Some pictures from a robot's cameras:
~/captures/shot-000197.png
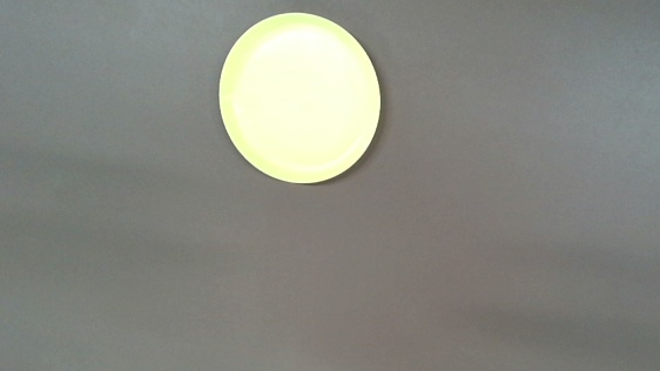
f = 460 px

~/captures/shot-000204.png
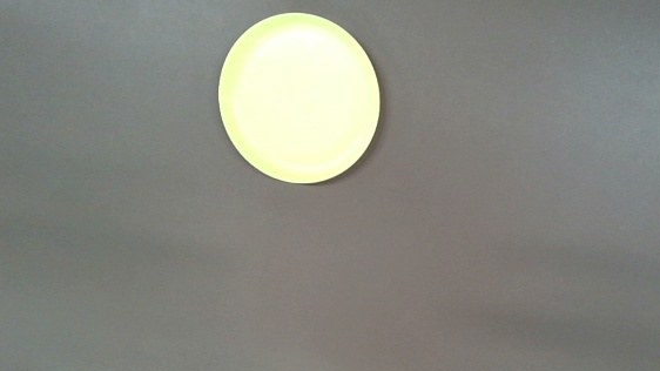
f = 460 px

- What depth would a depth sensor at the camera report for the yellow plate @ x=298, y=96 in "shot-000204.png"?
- 52.6 cm
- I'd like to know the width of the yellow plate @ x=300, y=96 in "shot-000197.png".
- 18.7 cm
